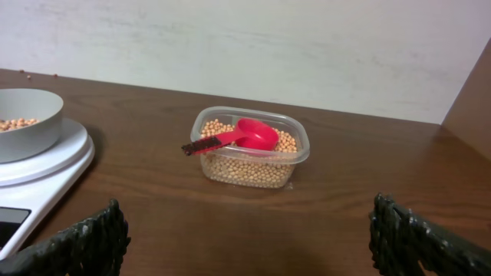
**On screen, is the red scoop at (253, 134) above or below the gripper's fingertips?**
The red scoop at (253, 134) appears above the gripper's fingertips in the image.

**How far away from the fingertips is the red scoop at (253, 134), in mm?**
roughly 264mm

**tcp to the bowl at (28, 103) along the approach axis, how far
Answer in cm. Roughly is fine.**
About 24cm.

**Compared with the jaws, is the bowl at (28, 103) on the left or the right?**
The bowl at (28, 103)? left.

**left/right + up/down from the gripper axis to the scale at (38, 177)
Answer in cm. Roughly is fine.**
It's 23cm left and 9cm down in the gripper's frame.

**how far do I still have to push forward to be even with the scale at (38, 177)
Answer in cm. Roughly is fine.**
Still 16cm.

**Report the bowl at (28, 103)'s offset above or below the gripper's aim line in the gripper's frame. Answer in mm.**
The TCP, moving up or down in the gripper frame to center on the bowl at (28, 103), needs to go 26mm down.

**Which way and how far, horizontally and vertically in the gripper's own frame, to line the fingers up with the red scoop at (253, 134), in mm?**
Move the gripper 13mm right and 74mm down.

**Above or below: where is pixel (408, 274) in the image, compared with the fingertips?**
In the image, pixel (408, 274) is below the fingertips.

